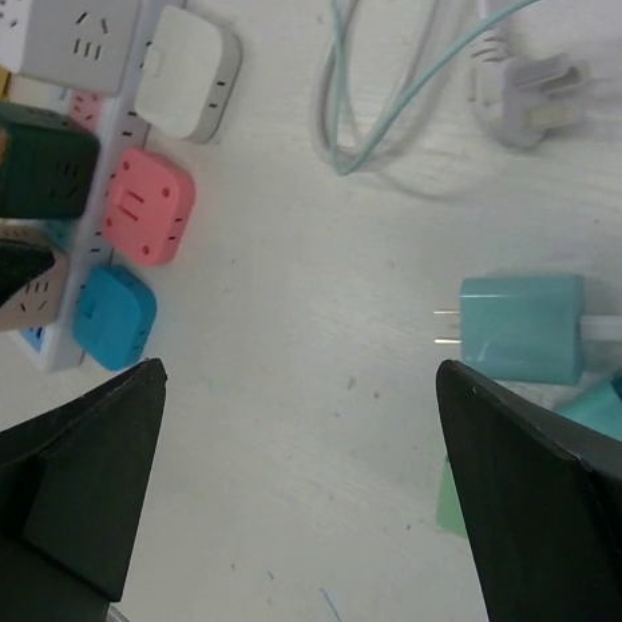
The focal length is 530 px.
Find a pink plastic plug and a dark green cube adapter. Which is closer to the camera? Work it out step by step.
Pink plastic plug: at (153, 193), depth ≈ 31.8 cm
Dark green cube adapter: at (24, 159), depth ≈ 28.7 cm
Comparison: 28.7 < 31.8
Closer to the camera: dark green cube adapter
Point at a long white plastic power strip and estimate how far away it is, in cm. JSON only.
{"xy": [51, 347], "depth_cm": 38.3}
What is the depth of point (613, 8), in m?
0.192
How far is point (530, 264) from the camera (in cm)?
21.9
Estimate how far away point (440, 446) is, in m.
0.250
